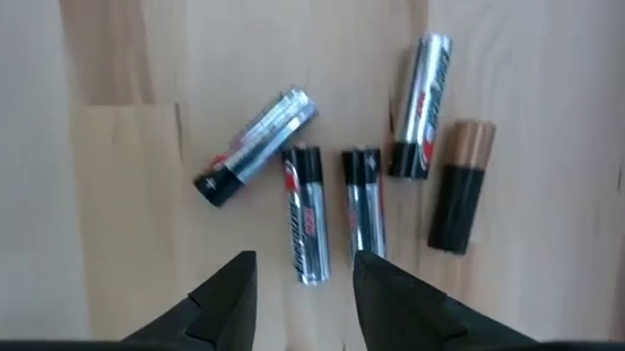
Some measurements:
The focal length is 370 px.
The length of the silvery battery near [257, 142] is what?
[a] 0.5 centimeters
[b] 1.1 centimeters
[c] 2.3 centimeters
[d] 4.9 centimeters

d

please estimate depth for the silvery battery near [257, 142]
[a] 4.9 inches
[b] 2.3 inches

a

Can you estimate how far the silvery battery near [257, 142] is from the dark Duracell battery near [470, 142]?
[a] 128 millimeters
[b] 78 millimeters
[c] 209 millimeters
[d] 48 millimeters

b

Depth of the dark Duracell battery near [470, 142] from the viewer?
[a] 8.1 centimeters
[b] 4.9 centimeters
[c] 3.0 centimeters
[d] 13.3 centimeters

d

